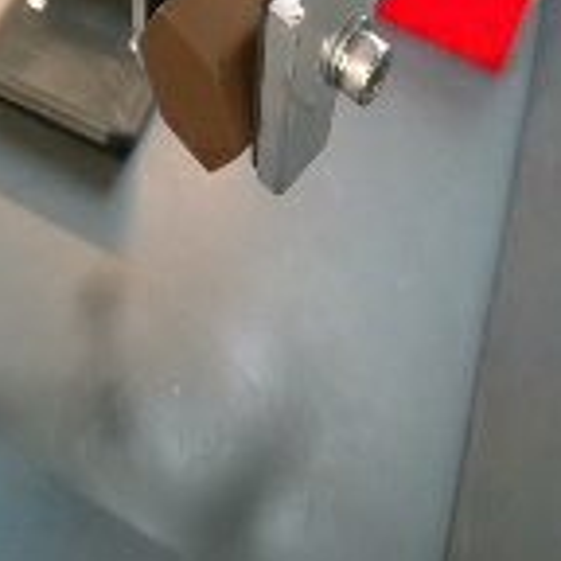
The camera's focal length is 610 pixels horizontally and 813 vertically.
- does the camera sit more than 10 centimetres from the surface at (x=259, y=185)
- Yes.
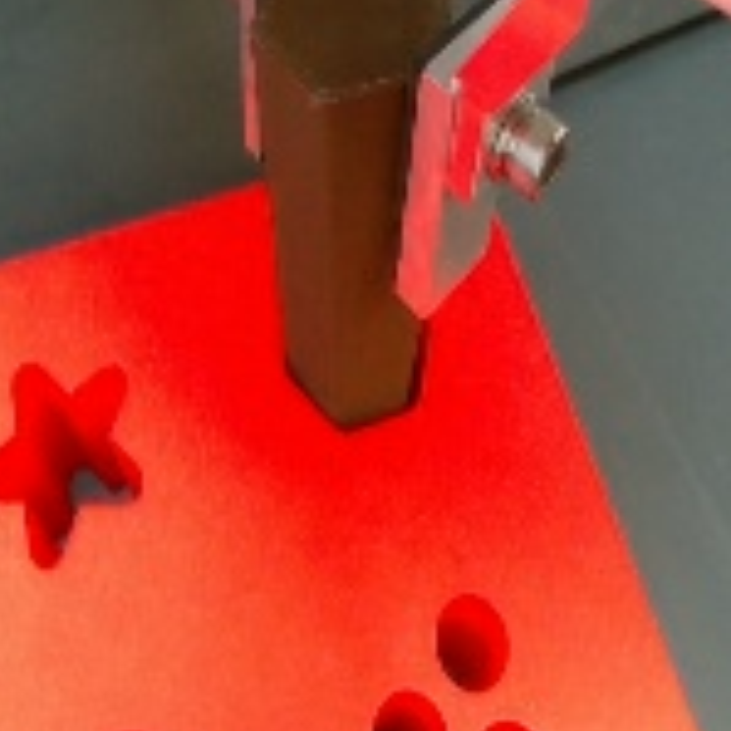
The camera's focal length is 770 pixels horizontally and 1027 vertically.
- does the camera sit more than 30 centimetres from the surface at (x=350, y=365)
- No.
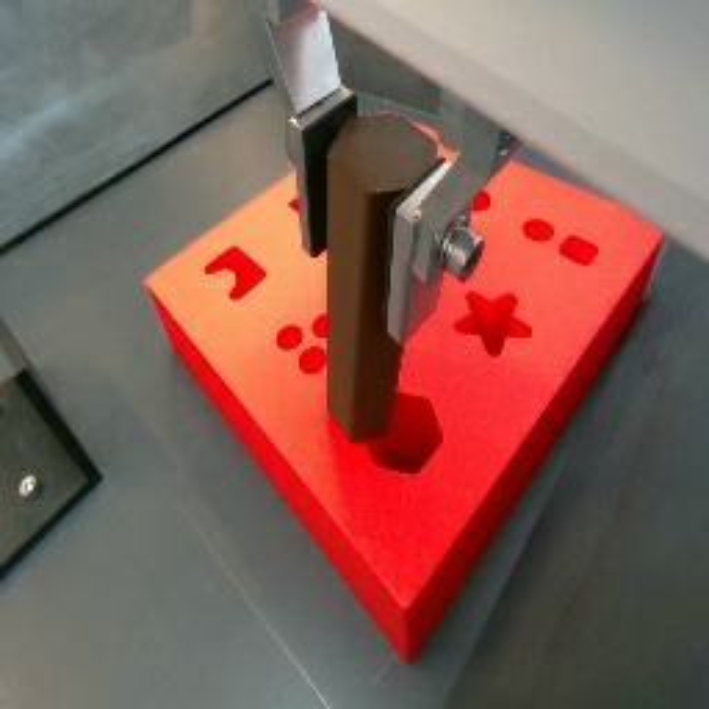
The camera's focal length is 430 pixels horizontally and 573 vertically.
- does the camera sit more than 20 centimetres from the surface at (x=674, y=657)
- No.
